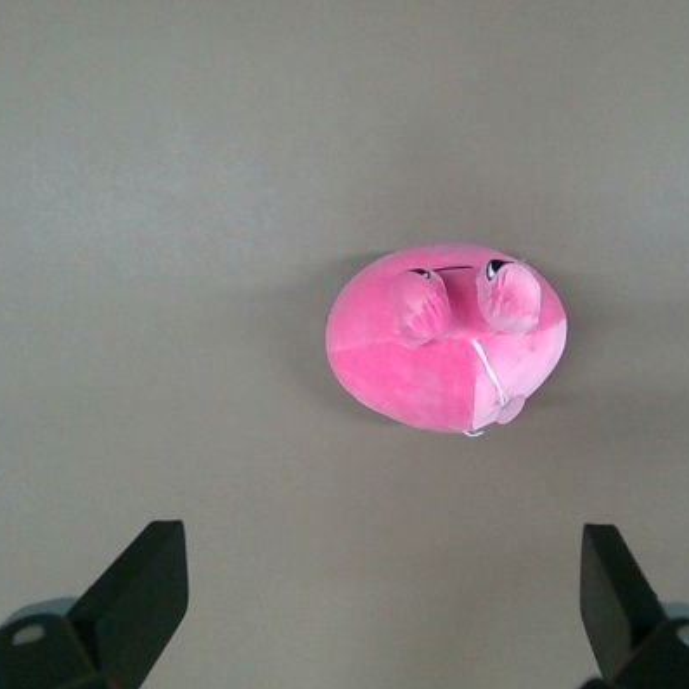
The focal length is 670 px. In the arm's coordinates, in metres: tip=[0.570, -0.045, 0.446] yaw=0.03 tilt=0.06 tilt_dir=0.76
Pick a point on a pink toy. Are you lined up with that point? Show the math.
Pink toy: at (445, 336)
Spot straight below the gripper: (391, 376)
Gap right in the image ~ 0.038 m
Gap up in the image ~ 0.030 m
Image right, in the arm's axes = (cos(yaw), sin(yaw)) = (cos(0.03), sin(0.03)) = (1.000, 0.030)
Image up, in the arm's axes = (-sin(yaw), cos(yaw)) = (-0.030, 1.000)
Move = gap right * image right + gap up * image up = 0.038 * (1.000, 0.030) + 0.030 * (-0.030, 1.000) = (0.037, 0.031) m
New position = tip + move = (0.570, -0.045) + (0.037, 0.031) = (0.607, -0.014) m
Length of the move = sqrt(0.037**2 + 0.031**2) = 0.048 m
Lined up (within 0.02 m)? 0.048 >= 0.02, so no
